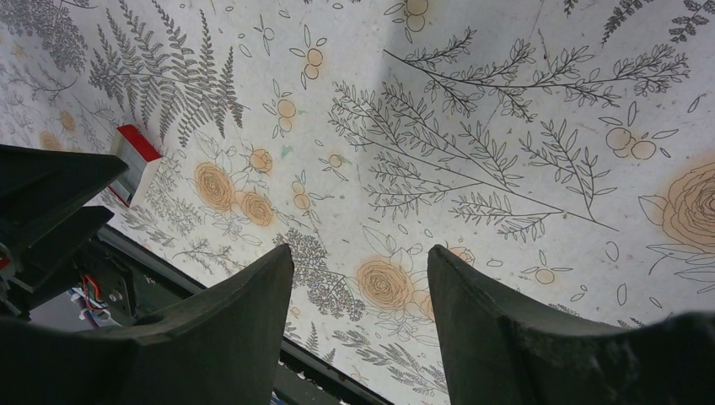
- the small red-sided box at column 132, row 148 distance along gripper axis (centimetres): 13
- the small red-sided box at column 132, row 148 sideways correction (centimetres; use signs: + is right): -18
